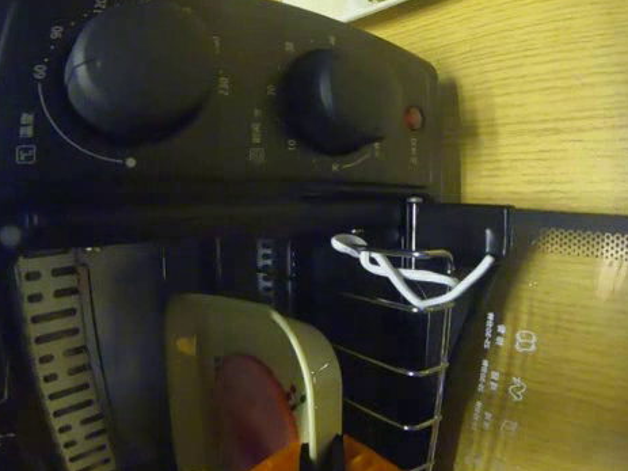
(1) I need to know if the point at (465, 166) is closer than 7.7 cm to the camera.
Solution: No.
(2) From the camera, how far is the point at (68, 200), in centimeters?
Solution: 8.8 cm.
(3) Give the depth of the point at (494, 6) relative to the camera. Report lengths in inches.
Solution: 6.3 in.
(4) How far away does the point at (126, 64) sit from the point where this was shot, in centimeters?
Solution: 8.1 cm.
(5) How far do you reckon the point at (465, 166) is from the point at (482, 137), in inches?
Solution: 0.7 in.
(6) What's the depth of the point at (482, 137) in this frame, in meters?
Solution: 0.178 m.
